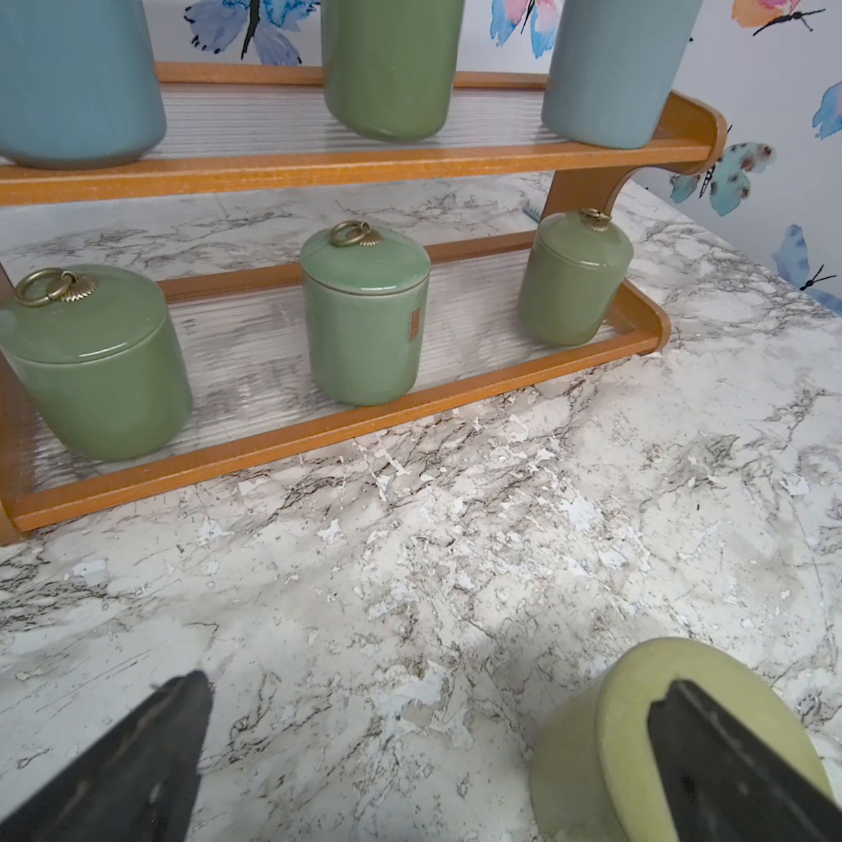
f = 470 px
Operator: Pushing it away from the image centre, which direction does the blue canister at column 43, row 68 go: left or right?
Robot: left
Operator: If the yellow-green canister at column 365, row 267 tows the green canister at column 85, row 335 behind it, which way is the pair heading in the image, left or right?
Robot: right
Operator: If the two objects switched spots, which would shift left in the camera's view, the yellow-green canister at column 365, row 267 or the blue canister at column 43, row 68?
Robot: the yellow-green canister
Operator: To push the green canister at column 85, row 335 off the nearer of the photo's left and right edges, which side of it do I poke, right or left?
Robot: right
